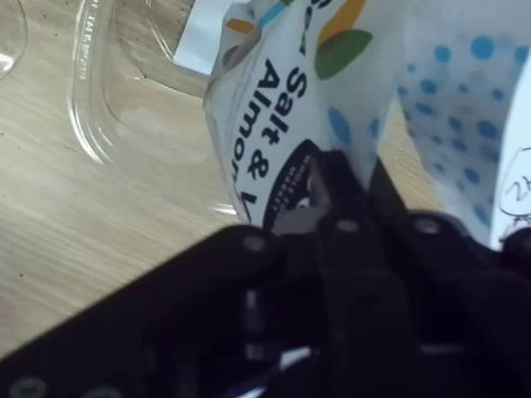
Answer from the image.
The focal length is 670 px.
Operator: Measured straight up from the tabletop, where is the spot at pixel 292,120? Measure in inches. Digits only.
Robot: 9.1
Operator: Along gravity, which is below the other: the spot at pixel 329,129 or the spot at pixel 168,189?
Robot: spot at pixel 168,189
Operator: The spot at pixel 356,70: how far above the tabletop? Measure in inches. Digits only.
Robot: 9.6
